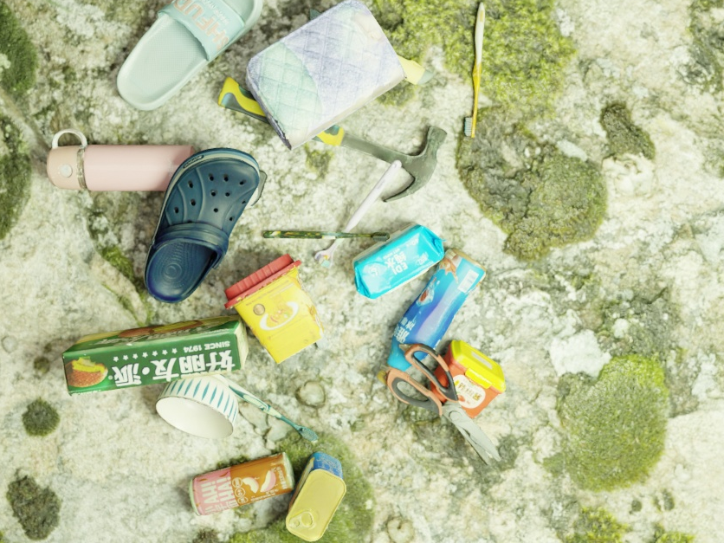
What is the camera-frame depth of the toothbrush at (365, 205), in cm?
112.4
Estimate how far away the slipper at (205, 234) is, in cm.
107.7
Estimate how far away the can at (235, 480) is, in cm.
115.6
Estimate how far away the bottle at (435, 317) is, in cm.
114.0
